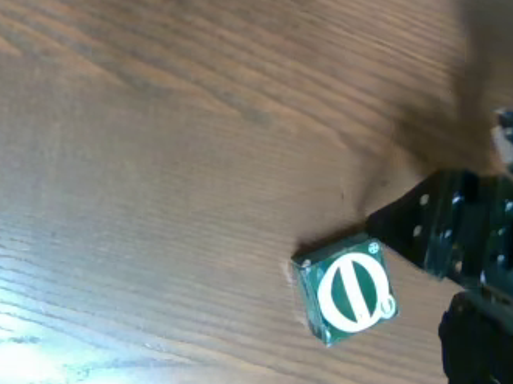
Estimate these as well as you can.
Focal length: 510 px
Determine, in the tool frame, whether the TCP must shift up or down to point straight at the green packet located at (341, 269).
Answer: Down
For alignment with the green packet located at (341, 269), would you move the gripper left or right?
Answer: Right
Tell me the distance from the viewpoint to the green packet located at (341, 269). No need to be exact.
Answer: About 360mm
